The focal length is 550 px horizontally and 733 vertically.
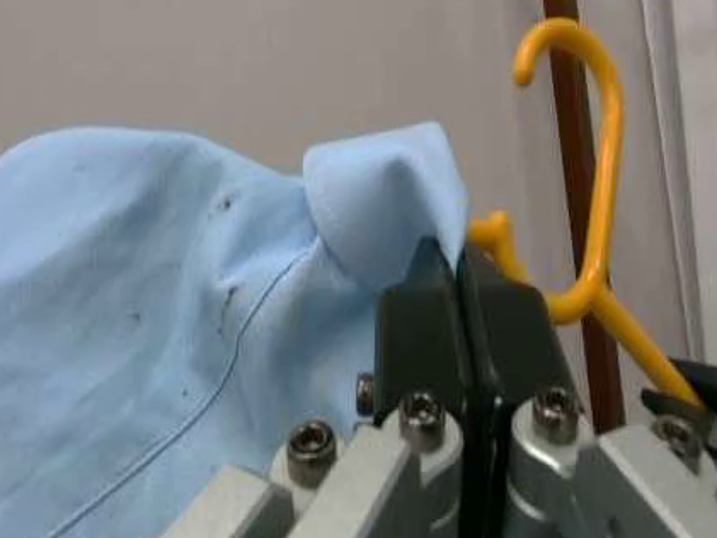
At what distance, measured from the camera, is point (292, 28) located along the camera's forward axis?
0.684 meters

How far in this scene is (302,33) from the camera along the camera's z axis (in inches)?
27.15

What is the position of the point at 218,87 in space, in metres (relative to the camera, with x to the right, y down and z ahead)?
(-0.156, -0.153, 0.634)

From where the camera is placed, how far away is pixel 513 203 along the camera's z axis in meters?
0.860

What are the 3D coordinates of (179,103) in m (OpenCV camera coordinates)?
(-0.192, -0.134, 0.611)

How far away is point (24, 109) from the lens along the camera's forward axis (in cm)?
54.0

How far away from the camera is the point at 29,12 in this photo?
54.8 centimetres

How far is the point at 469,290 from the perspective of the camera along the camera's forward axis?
0.412 ft

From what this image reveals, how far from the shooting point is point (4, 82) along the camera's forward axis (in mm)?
533

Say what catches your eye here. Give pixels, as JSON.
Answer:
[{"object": "shirt", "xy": [111, 326]}]

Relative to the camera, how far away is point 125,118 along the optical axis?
23.05 inches
